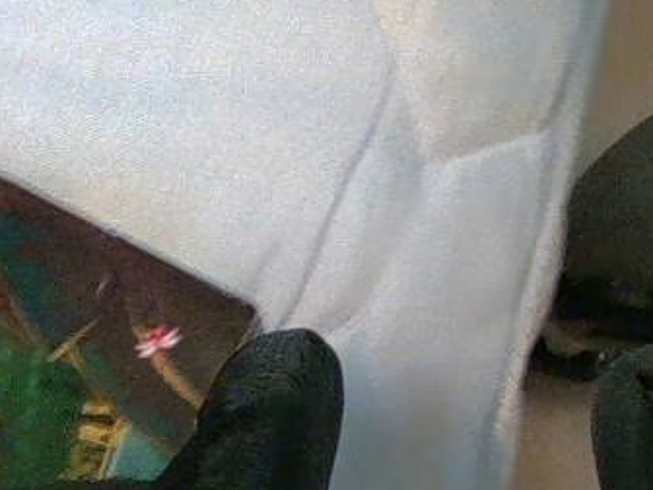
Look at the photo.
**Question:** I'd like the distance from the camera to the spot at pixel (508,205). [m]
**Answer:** 0.161 m

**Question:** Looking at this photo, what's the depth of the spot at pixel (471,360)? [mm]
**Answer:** 151 mm

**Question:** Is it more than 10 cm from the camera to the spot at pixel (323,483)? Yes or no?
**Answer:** no

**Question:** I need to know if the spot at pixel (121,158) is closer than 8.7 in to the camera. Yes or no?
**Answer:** yes

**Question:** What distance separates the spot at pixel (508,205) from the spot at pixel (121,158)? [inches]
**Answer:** 2.9 in

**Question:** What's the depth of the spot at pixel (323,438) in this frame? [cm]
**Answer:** 8.8 cm

